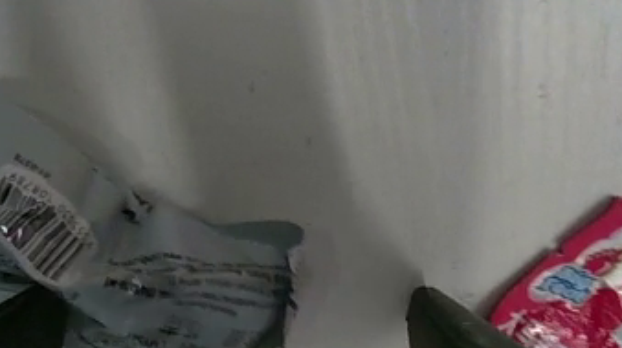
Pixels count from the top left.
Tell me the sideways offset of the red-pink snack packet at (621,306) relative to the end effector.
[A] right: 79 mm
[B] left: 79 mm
A
